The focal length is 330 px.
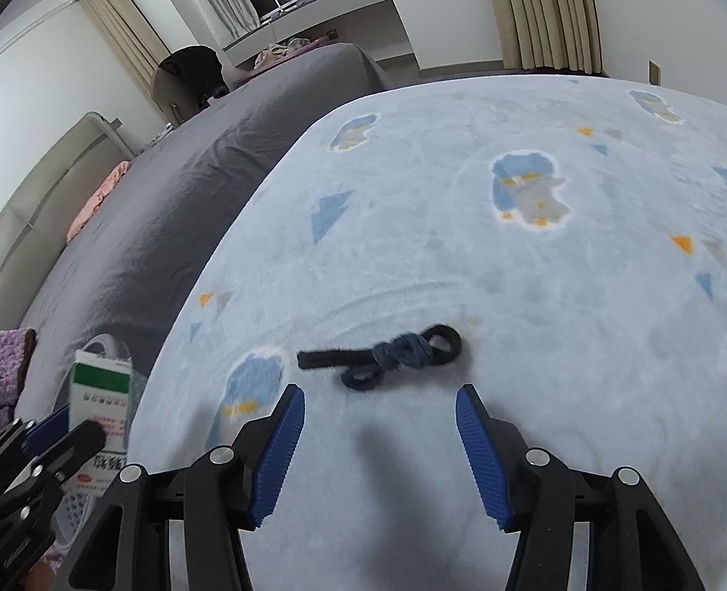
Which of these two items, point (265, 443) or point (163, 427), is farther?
point (163, 427)

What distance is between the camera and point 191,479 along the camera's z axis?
6.2 centimetres

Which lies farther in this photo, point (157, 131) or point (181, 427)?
point (157, 131)

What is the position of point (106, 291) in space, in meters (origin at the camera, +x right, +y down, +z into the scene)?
(-0.417, -0.015, 0.404)

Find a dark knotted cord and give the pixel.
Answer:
[384, 356]

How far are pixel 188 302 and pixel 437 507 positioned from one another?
0.252m

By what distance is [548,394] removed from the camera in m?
0.113

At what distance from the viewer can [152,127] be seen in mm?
2139

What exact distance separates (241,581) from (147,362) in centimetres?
53.5

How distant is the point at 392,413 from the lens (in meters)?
0.137

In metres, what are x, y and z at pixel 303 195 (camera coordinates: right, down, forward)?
(-0.054, -0.091, 0.280)

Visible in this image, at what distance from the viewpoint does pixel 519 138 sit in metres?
0.220

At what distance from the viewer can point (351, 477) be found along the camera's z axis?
0.125m

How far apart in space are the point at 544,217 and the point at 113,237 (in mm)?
693

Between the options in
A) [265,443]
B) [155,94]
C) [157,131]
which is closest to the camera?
[265,443]

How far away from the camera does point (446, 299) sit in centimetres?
16.1

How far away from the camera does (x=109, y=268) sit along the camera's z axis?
42.3cm

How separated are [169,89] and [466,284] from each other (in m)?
2.179
